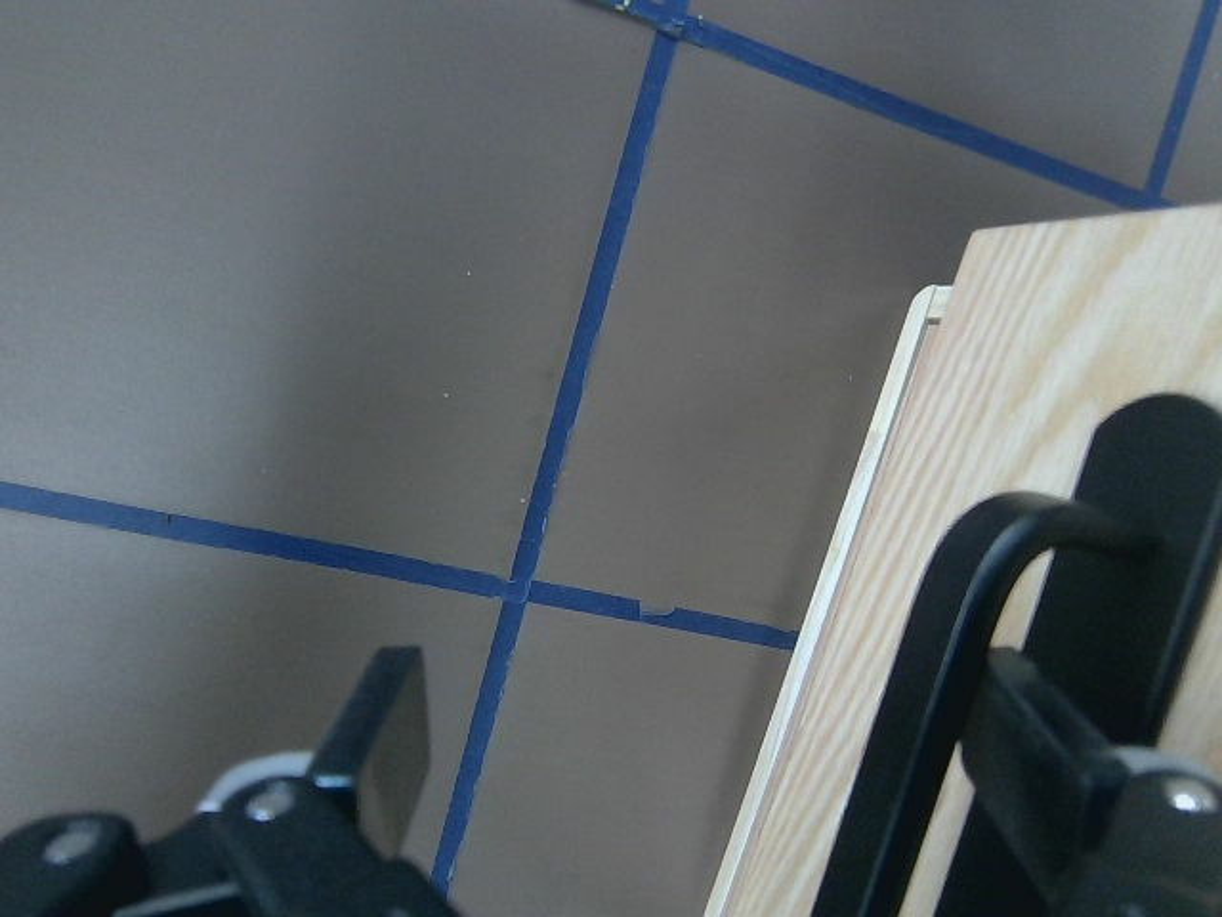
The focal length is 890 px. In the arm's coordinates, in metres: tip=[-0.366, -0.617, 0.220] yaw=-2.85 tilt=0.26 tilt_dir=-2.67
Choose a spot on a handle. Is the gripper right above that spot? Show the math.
Handle: pixel (944, 648)
Where the gripper would land: (534, 471)
Offset right in the image ≈ 0.030 m
Offset up in the image ≈ 0.013 m, ignoring height (the point only appears below the landing spot because of the viewpoint)
Image right, in the arm's axes = (cos(yaw), sin(yaw)) = (cos(-2.85), sin(-2.85)) = (-0.958, -0.287)
Image up, in the arm's axes = (-sin(yaw), cos(yaw)) = (0.287, -0.958)
Move = offset right × image right + offset up × image up = 0.030 × (-0.958, -0.287) + 0.013 × (0.287, -0.958) = (-0.025, -0.021) m
Goal = tip + move = (-0.366, -0.617) + (-0.025, -0.021) = (-0.391, -0.638) m
Distance to move = √((-0.025)² + (-0.021)²) = 0.033 m
Lined up (within 0.02 m)? 0.033 ≥ 0.02, so no
